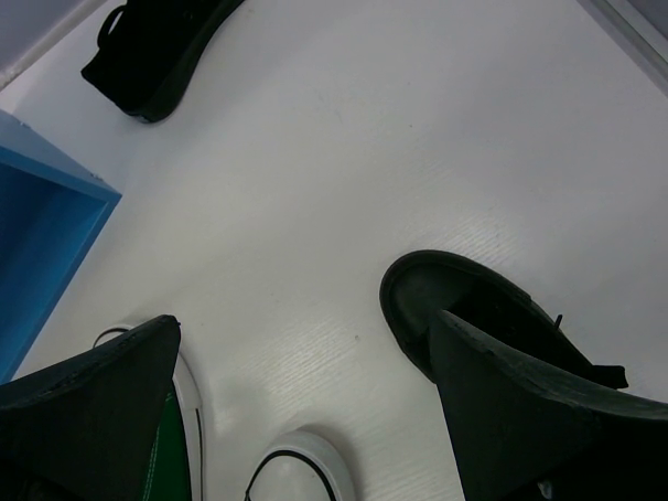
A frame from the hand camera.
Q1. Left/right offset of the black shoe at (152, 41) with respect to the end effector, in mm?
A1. Estimate: 142 mm to the left.

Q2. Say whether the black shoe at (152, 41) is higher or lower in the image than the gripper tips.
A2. In the image, the black shoe at (152, 41) appears higher than the gripper tips.

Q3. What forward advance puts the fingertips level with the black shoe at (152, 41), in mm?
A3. Roughly 327 mm.

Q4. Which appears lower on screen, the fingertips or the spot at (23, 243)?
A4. In the 2D image, the fingertips appear lower than the spot at (23, 243).

